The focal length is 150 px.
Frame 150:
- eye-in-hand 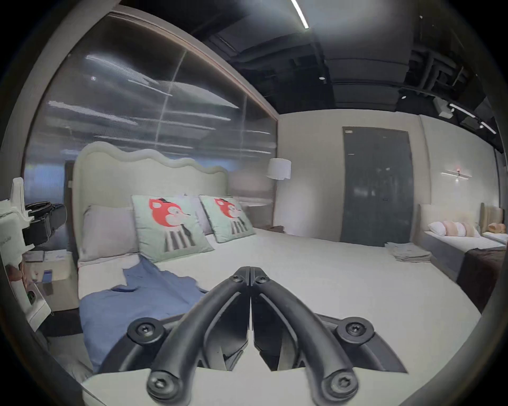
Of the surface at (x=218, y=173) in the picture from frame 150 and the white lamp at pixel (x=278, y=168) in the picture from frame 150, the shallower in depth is the surface at (x=218, y=173) in the picture from frame 150.
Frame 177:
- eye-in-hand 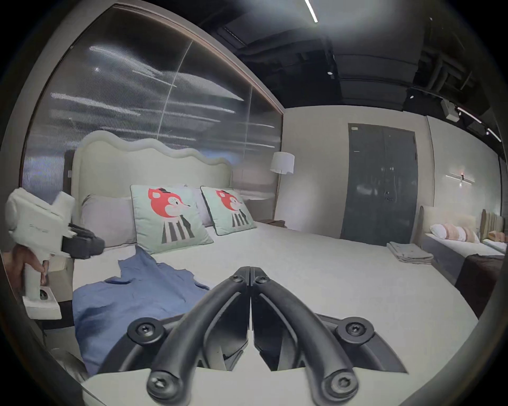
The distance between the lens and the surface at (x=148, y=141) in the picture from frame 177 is 90.3 cm.
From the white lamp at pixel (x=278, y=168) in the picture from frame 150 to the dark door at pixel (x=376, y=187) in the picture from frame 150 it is 182.3 cm.
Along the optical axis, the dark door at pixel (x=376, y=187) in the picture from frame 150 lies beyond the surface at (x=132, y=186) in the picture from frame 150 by 122.3 cm.
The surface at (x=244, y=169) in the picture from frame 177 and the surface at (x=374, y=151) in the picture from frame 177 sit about 234.6 cm from each other.
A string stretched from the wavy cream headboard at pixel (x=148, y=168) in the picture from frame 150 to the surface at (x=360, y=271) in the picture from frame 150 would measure 151.8 cm.
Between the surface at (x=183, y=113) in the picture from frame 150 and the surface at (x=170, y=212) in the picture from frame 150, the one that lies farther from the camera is the surface at (x=183, y=113) in the picture from frame 150.
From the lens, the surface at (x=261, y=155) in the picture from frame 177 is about 238.4 cm away.
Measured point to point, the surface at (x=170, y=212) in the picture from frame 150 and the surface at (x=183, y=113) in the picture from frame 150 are 106.1 cm apart.
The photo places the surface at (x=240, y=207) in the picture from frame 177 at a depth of 121.3 cm.
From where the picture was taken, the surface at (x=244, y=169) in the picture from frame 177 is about 204.3 cm away.
